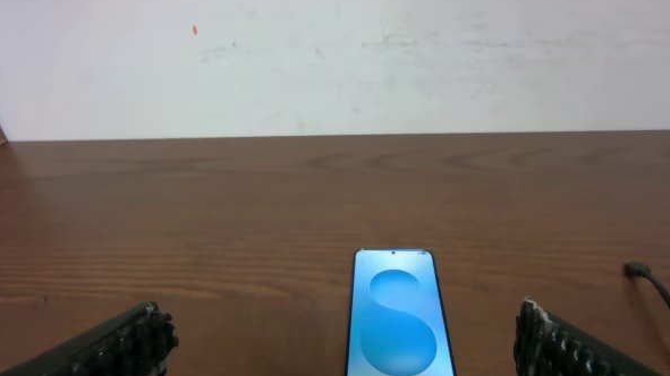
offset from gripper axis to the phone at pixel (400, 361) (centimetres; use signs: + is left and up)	(-4, -14)
